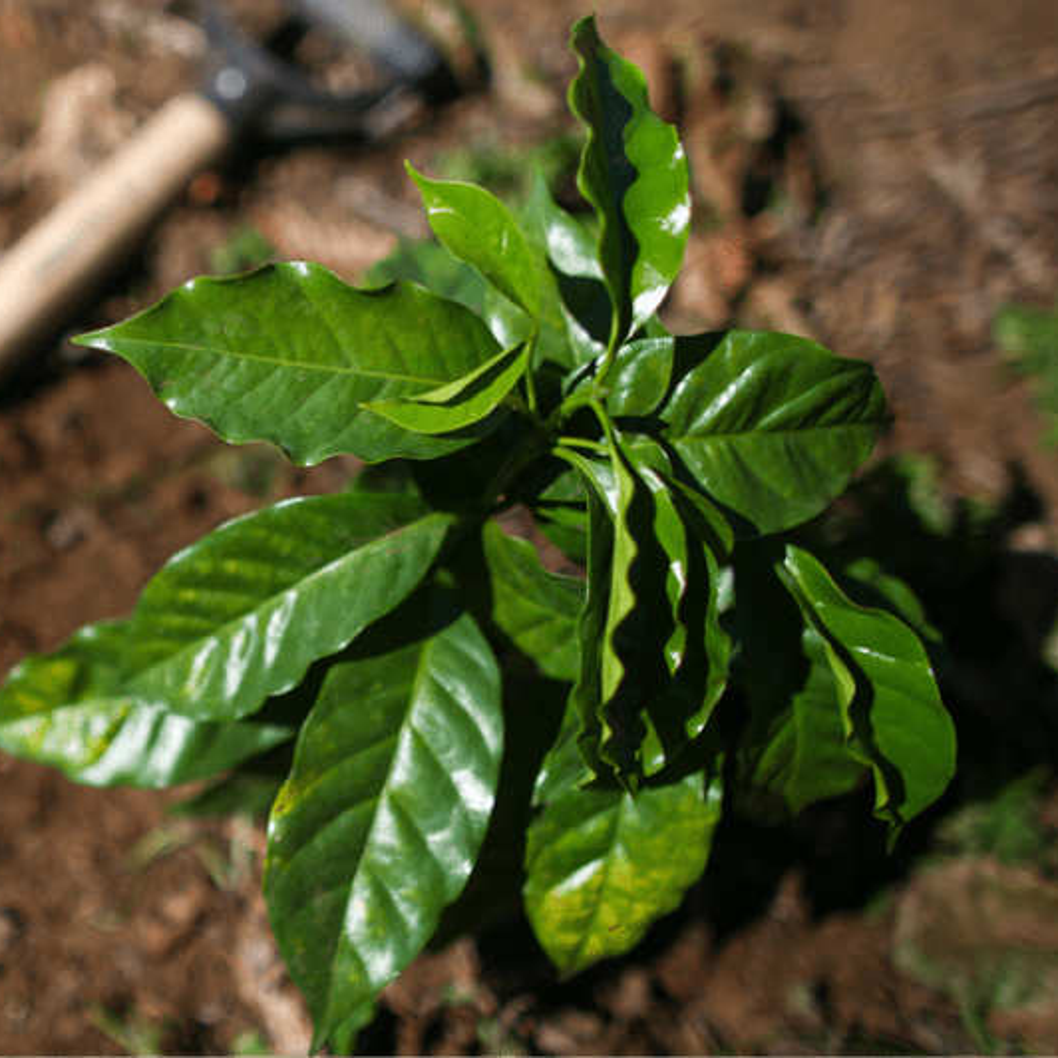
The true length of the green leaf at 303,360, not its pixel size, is 12.9 cm.
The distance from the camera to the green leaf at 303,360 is 33.8 cm.
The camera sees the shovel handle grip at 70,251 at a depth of 68.5 cm.
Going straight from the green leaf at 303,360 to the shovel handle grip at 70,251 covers 41.2 cm.
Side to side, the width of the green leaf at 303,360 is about 6.2 cm.
